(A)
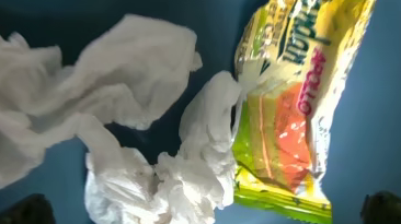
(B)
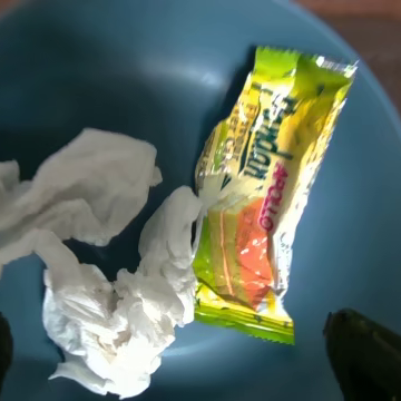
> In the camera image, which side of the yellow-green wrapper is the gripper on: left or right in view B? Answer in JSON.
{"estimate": "left"}
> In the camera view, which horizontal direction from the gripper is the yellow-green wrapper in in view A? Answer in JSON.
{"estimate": "right"}
